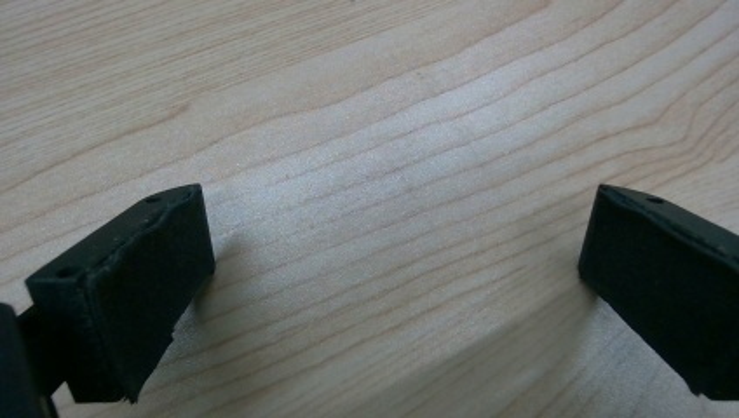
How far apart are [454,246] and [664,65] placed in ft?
0.31

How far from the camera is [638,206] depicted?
0.223 ft

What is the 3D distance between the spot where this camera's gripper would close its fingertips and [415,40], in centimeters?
5.9

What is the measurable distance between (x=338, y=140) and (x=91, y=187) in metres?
0.07

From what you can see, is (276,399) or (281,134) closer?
(276,399)

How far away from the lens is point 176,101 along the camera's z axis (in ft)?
0.38

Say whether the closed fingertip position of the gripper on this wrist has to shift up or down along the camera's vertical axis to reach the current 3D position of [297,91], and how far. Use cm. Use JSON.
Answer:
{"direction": "up", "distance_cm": 3.9}

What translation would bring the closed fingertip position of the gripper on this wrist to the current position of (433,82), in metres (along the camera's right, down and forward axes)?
(0.010, -0.042, 0.007)

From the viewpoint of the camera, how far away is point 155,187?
10.5 cm

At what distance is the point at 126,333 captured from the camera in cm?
6.0

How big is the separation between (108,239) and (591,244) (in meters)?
0.09

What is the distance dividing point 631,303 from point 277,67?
0.370 ft

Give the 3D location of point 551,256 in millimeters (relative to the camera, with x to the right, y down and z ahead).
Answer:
(47, 12, 97)

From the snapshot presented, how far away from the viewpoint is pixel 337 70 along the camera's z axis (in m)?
0.12

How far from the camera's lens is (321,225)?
0.331 feet

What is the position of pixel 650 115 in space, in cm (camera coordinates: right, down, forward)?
(8.5, -2.8, 11.4)

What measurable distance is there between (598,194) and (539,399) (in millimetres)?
48

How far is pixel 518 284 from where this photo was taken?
0.311ft

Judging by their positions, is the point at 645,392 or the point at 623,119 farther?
the point at 623,119

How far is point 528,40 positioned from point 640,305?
0.304 ft

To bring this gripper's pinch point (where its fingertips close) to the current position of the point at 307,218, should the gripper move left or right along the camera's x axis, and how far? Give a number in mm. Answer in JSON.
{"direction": "left", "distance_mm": 27}

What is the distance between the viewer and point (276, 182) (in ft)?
0.35

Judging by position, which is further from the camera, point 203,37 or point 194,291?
point 203,37

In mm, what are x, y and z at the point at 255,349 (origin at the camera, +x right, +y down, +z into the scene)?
(-27, 33, 89)

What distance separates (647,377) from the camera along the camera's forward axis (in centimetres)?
8.7
